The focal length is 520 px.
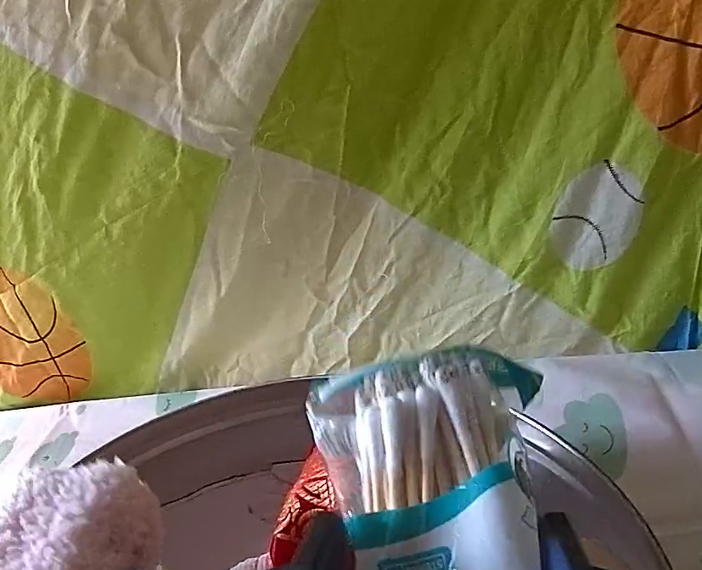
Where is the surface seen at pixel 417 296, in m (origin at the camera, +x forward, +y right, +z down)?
(0.348, 0.044, 0.008)

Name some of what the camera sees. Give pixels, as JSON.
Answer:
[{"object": "teal band", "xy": [443, 511]}]

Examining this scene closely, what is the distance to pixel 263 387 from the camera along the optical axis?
0.250 meters

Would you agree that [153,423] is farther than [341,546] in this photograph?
Yes

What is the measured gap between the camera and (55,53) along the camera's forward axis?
28.8 cm

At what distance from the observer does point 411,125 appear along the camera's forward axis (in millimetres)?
305

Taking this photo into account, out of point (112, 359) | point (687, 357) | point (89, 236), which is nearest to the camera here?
point (687, 357)

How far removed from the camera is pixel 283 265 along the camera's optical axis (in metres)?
0.354

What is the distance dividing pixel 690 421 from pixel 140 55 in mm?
392

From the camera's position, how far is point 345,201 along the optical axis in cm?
33.1

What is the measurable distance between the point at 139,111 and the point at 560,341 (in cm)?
31.5

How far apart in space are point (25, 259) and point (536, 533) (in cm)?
40.1

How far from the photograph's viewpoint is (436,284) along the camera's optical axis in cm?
34.1

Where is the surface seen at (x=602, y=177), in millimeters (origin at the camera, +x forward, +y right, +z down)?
(286, 147, -71)

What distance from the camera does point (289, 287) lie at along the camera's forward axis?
0.362m

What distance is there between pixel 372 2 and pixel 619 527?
28.0cm

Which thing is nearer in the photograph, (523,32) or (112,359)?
(523,32)

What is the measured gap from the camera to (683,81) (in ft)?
0.814
